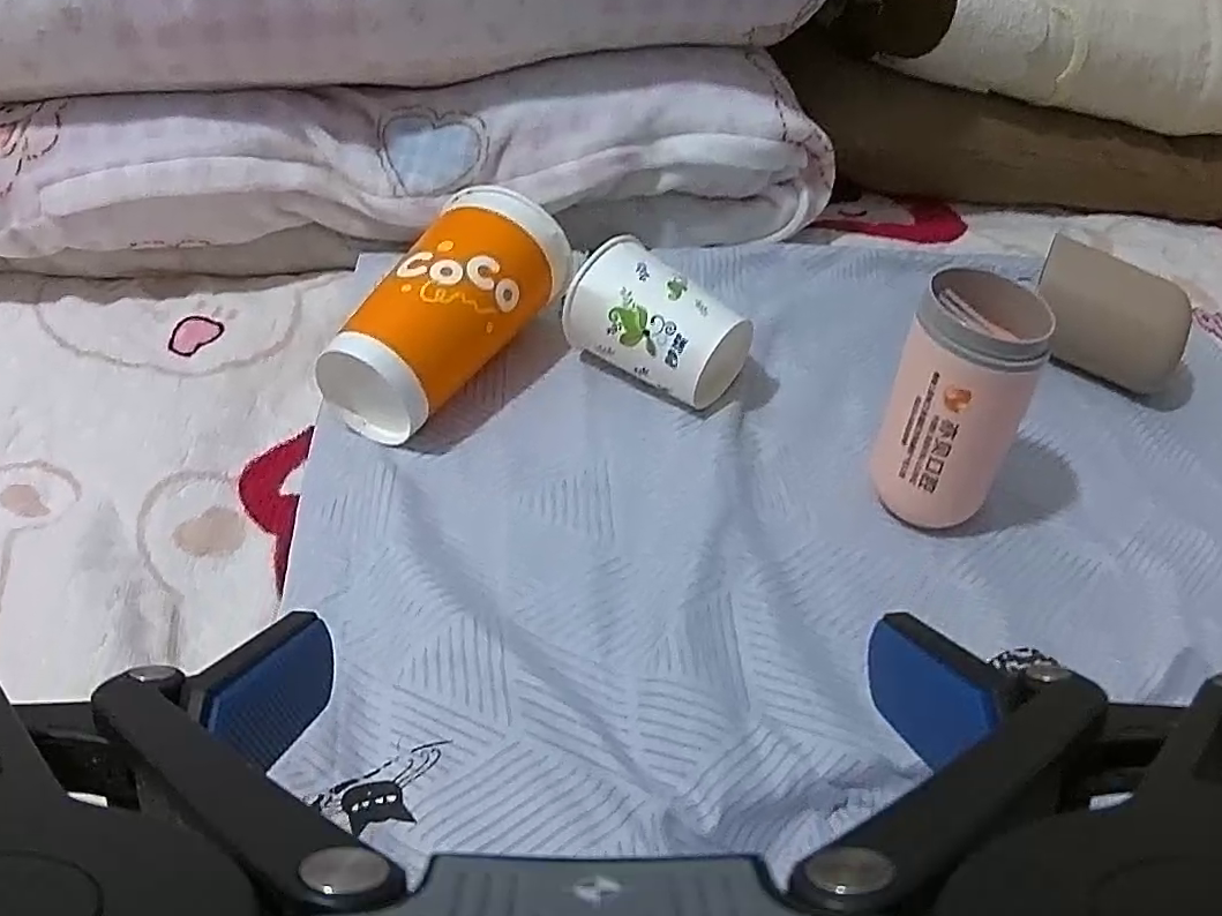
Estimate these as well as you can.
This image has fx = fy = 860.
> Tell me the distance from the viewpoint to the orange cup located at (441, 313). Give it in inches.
Roughly 15.9 inches from the viewpoint.
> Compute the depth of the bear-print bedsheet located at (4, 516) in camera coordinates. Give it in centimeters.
35.9 centimeters, roughly.
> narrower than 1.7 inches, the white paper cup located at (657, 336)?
no
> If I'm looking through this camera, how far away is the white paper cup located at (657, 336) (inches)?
Estimated at 16.3 inches.
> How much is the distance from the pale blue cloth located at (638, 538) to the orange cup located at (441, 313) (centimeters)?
That's roughly 14.0 centimeters.
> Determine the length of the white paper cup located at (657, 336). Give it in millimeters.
Around 96 millimeters, longest side.
